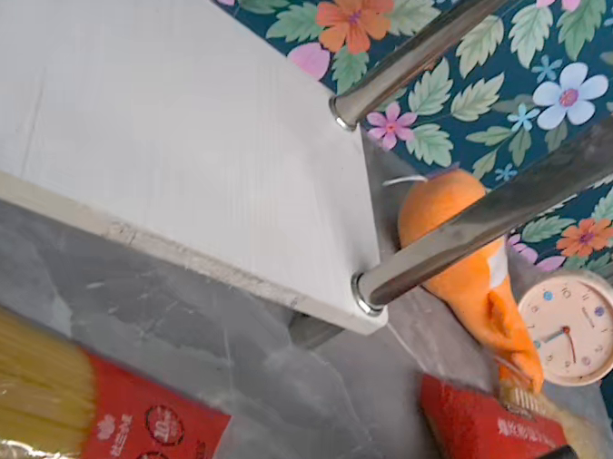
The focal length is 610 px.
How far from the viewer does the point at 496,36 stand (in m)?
0.625

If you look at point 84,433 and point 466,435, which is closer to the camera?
point 84,433

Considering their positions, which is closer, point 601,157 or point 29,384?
point 29,384

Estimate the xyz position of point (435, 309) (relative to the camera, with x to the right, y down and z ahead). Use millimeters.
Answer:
(131, 76, 594)

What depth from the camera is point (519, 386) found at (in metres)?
0.575

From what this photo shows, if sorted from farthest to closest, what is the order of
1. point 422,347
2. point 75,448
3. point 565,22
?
point 565,22 → point 422,347 → point 75,448

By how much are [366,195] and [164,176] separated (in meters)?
0.178

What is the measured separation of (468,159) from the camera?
2.446 ft

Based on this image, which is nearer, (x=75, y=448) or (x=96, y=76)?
(x=75, y=448)

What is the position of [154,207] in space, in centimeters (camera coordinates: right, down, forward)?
(-7.1, -0.9, 32.1)

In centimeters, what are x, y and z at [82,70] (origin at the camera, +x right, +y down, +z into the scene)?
(-10.7, -7.4, 33.4)

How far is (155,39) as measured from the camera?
0.385 metres

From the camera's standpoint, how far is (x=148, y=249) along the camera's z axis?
320 mm

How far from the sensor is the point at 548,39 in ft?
2.051

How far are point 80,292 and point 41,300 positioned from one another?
20 millimetres

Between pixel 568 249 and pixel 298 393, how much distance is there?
2.030ft

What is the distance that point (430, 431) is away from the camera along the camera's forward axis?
1.619ft

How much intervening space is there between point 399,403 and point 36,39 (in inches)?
13.25

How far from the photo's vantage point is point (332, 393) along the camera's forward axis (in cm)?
43.8

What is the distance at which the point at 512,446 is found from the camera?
451 mm

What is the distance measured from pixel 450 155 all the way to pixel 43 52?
0.517 m

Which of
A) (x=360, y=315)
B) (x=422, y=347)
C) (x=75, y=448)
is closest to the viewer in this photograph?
(x=75, y=448)

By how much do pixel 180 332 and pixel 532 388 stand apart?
0.374m
